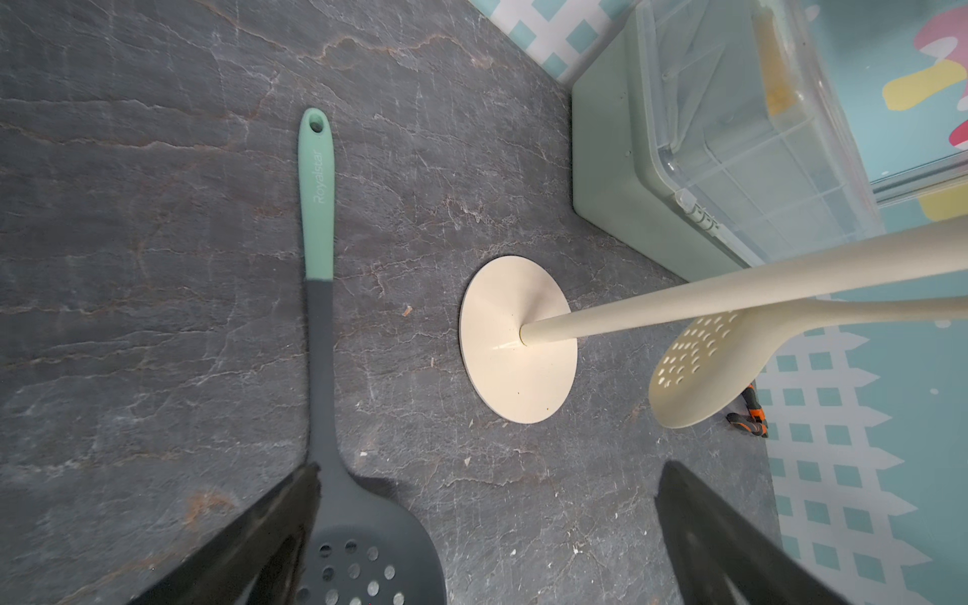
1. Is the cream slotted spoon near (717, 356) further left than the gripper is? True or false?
False.
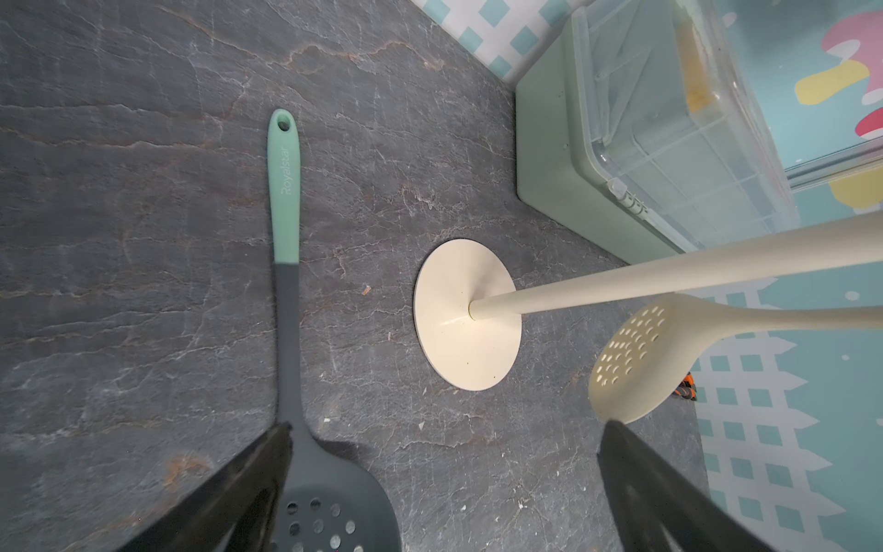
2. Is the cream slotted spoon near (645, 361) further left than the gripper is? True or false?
False.
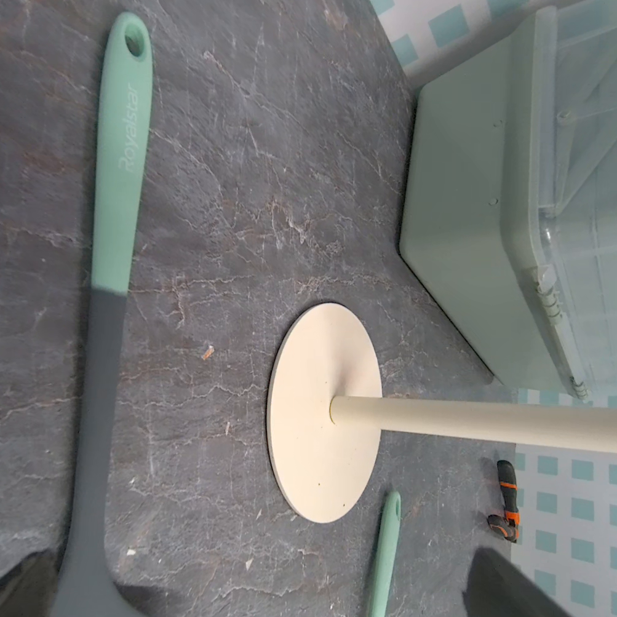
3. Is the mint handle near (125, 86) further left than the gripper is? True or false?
True.
